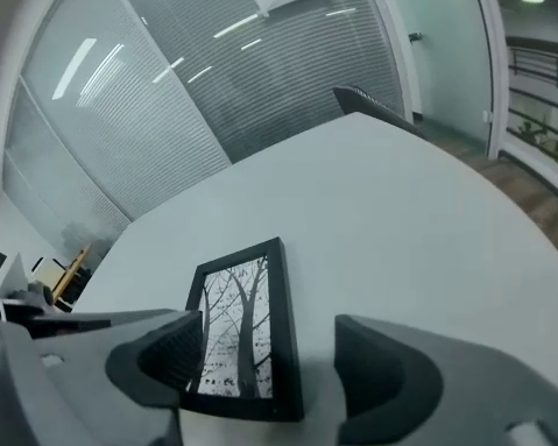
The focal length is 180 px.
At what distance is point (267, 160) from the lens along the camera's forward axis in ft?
1.429

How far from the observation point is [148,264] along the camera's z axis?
1.050ft

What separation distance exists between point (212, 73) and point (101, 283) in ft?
3.600

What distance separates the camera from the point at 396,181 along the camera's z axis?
213mm

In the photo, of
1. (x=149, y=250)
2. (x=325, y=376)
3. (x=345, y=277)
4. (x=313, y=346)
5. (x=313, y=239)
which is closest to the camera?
(x=325, y=376)

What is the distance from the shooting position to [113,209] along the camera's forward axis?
1246 millimetres

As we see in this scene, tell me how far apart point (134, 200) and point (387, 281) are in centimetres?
172.3

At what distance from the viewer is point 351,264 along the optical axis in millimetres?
161

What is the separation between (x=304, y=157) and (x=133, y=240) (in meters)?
0.605

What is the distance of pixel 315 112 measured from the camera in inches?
36.85

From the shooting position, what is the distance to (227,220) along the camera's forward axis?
0.996ft

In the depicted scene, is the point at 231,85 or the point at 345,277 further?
the point at 231,85

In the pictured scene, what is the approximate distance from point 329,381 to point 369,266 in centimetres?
10.3

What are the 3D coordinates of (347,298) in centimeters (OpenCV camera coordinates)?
(6.0, 6.5, 14.1)

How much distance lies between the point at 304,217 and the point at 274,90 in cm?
94.9

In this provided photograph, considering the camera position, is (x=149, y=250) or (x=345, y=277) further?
(x=149, y=250)

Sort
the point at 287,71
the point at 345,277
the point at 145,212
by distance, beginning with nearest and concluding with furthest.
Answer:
the point at 345,277 → the point at 287,71 → the point at 145,212

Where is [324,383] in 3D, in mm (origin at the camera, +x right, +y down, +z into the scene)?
(36, 115, 99)

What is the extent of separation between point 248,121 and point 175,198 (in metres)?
0.667

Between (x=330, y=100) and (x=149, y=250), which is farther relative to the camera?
(x=330, y=100)

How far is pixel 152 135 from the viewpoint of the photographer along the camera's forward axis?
90.8 cm

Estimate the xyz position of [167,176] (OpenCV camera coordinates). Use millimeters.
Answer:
(-805, -347, 1111)

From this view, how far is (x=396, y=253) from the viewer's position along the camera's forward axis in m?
0.150
